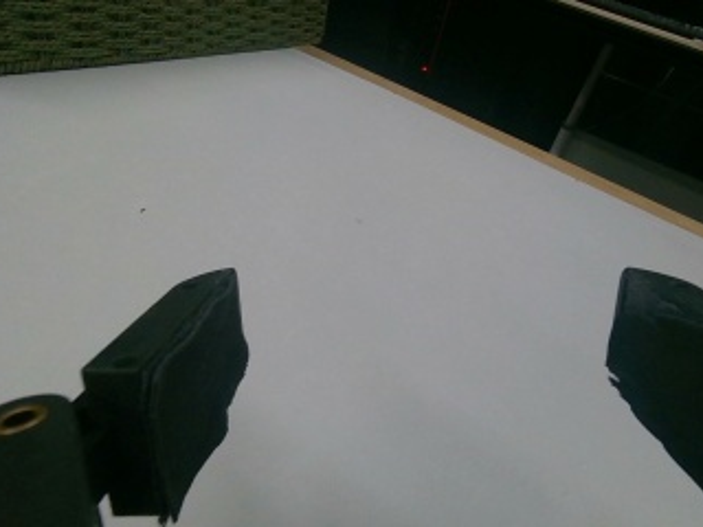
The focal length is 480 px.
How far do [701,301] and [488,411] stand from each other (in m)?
0.127

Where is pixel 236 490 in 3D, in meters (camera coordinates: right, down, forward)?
(-0.035, 0.069, 0.146)

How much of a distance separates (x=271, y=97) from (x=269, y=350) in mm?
275

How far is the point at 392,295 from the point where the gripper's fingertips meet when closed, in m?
0.124

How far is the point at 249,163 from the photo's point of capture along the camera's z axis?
306 mm

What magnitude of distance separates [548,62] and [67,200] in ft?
5.375

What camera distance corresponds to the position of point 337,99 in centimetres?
43.5

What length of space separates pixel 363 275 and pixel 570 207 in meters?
0.210

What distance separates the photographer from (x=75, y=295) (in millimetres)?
193

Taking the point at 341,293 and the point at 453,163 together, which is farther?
the point at 453,163

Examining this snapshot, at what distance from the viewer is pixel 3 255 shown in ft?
0.661

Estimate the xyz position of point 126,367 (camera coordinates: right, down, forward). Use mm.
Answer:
(-29, 14, 64)

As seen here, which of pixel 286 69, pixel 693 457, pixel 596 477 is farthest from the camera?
pixel 286 69

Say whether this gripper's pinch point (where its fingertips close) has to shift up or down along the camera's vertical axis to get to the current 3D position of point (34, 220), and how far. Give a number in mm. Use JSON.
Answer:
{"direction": "up", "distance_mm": 26}

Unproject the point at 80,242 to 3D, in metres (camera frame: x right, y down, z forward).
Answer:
(-0.119, -0.009, 0.217)

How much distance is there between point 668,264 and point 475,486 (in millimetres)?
254

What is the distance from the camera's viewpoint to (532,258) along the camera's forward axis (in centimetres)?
29.1

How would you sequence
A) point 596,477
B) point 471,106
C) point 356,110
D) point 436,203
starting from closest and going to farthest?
point 596,477, point 436,203, point 356,110, point 471,106

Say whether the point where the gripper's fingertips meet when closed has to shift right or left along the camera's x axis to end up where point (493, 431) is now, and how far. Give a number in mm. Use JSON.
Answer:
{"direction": "right", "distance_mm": 39}

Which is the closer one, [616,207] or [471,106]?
[616,207]

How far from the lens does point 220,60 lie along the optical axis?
1.463ft

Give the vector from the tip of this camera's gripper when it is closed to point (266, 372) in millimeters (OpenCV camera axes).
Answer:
(-48, 35, 72)

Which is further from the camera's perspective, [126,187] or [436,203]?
[436,203]

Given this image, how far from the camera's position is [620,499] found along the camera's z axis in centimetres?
17.0

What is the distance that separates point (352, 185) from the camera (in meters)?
0.314

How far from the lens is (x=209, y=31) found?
438 mm

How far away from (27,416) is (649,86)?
1.737 meters
